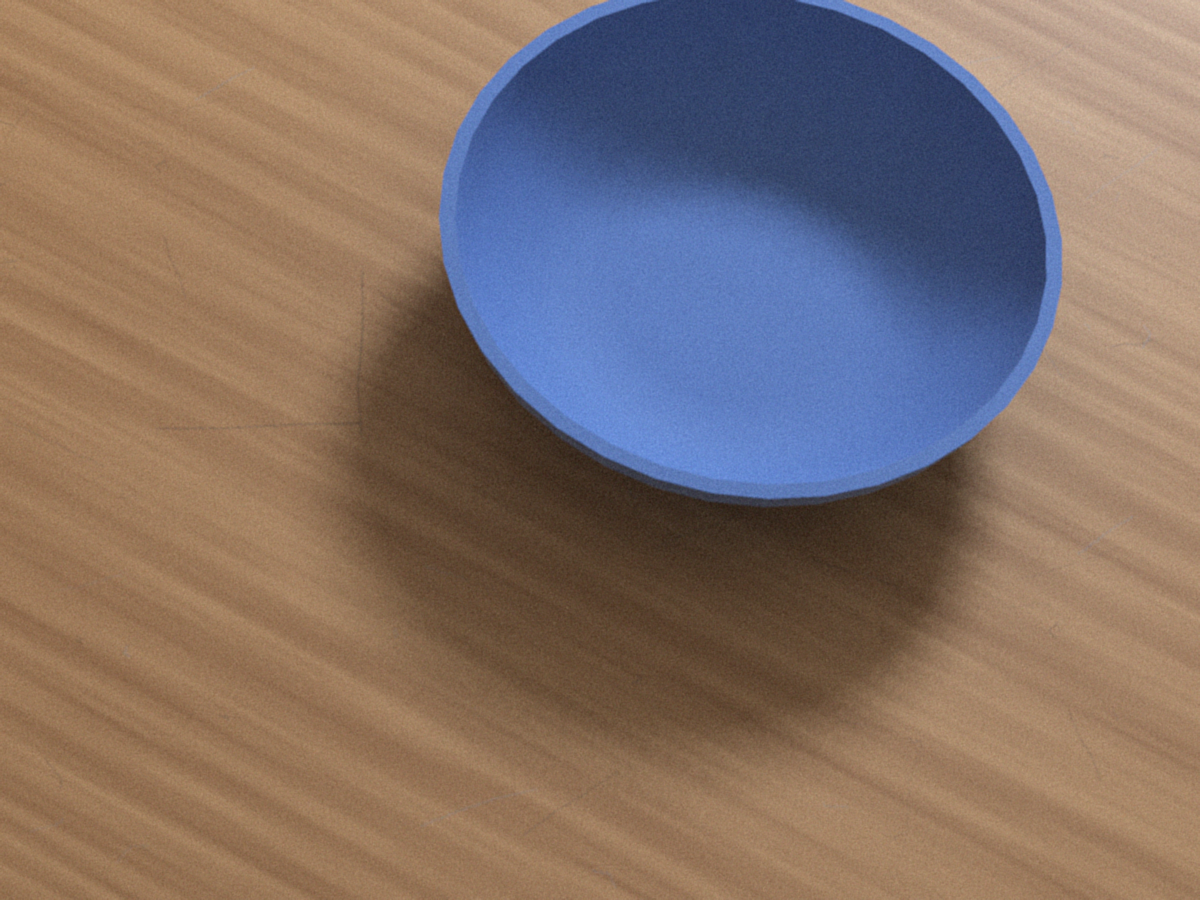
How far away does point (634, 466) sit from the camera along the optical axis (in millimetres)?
636

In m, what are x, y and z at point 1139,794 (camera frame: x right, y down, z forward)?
(0.097, 0.062, 0.644)

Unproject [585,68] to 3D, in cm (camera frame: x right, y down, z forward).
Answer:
(-0.3, -7.4, 69.2)

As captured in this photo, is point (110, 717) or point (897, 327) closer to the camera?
point (110, 717)

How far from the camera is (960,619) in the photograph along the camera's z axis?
659 millimetres

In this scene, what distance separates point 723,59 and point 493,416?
0.088 m

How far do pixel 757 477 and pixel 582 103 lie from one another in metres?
0.087

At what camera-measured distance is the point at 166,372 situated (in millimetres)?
671

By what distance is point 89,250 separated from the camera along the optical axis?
0.683m

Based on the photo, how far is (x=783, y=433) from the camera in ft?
2.204

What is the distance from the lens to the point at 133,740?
630 mm

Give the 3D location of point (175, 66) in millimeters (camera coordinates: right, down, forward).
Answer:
(-84, -76, 708)

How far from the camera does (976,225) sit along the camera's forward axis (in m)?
0.688

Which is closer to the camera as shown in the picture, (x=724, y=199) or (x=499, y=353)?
(x=499, y=353)

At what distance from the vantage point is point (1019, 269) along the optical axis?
67.7 cm

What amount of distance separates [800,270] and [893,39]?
0.048 metres

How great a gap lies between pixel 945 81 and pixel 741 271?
54 mm

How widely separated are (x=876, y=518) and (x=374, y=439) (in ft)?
0.312

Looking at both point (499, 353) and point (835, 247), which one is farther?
point (835, 247)

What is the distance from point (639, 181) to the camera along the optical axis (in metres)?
0.698
